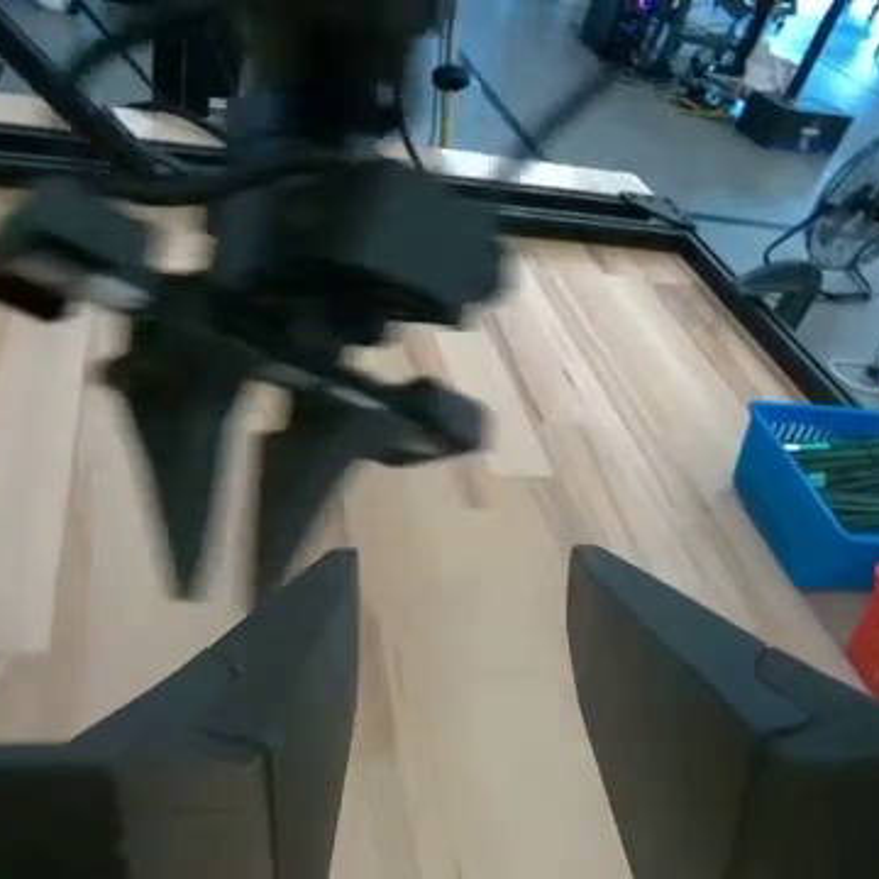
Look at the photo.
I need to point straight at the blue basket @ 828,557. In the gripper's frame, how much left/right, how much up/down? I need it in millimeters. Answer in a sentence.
The alignment correction needed for the blue basket @ 828,557 in the gripper's own frame is 222 mm to the right and 150 mm down.

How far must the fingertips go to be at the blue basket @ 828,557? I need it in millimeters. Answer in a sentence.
The Euclidean distance from the gripper fingertips to the blue basket @ 828,557 is 388 mm.

